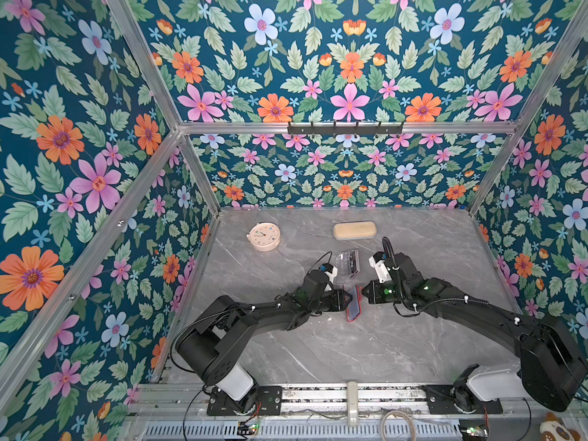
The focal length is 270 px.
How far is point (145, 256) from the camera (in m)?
0.836
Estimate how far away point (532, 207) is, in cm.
91.2
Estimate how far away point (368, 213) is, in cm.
122.6
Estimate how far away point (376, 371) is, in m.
0.810
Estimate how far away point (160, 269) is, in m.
0.908
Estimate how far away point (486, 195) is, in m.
1.174
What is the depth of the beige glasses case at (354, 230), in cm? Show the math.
Real size ≈ 17.7 cm
Edges: (333, 230), (376, 229)
Size in the image = sqrt((376 - 333)^2 + (230 - 229)^2) = 43 px
Distance = focal length * real size / size in the image = 270 * 17.7 / 43 = 111.1 cm
